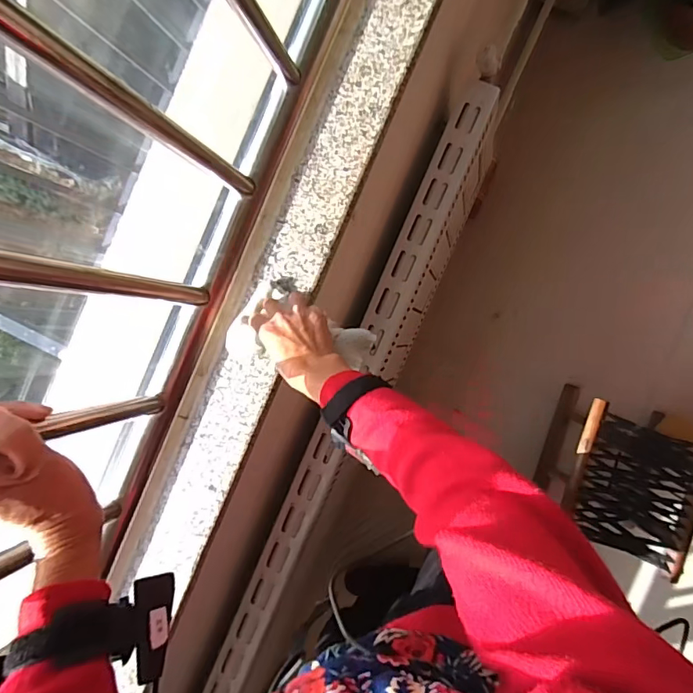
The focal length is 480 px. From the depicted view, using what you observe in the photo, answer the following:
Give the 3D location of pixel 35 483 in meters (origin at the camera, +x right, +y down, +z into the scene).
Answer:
(-0.207, 0.092, 0.360)

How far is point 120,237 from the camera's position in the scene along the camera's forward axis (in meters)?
0.712

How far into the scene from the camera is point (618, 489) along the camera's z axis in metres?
0.908

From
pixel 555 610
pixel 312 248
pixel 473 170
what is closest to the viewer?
pixel 555 610

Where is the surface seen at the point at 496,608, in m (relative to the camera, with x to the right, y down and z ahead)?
(0.081, 0.137, 0.248)

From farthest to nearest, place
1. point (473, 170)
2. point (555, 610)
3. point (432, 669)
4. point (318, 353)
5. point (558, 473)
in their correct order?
point (558, 473) > point (473, 170) > point (318, 353) > point (432, 669) > point (555, 610)

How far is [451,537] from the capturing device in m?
0.298

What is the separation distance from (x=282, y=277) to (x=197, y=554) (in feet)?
1.237

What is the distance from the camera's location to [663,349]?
1127mm

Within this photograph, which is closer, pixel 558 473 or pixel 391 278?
pixel 391 278

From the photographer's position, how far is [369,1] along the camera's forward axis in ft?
1.925

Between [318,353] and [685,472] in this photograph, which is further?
[685,472]

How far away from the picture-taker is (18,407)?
1.245 feet

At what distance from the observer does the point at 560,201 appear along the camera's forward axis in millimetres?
1316

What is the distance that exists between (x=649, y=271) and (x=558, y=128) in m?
0.482

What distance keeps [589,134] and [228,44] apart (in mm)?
1033

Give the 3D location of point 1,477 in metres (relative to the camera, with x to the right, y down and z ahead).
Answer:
(-0.225, 0.085, 0.354)

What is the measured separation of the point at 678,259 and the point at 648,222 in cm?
13.0

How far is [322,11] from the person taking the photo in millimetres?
479

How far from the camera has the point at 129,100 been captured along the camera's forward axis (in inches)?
12.96

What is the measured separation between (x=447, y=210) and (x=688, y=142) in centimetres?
82.1

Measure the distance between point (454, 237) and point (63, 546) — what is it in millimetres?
840

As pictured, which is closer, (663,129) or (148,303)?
(148,303)
